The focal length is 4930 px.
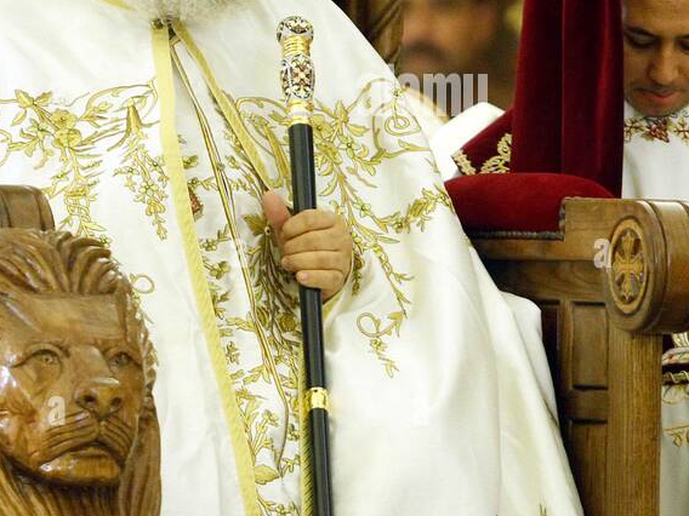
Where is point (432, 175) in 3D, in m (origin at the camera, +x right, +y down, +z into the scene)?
(0.16, -0.15, 9.19)

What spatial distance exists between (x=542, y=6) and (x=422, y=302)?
3.65 feet

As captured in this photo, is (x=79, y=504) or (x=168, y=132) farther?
(x=168, y=132)

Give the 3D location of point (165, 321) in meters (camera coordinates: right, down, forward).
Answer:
(-0.31, 0.11, 8.50)

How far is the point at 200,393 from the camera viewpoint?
8371 mm

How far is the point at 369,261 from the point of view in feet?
29.3

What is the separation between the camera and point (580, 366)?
866 cm

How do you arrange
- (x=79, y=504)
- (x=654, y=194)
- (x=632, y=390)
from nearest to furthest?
(x=79, y=504) < (x=632, y=390) < (x=654, y=194)

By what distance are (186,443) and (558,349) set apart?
2.92 ft

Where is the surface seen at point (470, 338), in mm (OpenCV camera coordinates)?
(217, 140, 8542)

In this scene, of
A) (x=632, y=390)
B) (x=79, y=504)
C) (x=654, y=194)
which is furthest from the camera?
(x=654, y=194)

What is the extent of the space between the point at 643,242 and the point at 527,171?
148 centimetres

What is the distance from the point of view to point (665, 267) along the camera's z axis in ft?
26.3

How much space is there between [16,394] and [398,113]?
3.43m

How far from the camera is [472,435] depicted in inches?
331

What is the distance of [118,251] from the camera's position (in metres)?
8.60

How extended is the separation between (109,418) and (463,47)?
11815 millimetres

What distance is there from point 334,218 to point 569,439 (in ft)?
1.87

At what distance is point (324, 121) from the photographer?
933cm

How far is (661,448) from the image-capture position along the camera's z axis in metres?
9.10

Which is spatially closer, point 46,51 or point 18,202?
point 18,202

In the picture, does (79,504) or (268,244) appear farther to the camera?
(268,244)

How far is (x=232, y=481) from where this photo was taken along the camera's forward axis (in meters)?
8.30
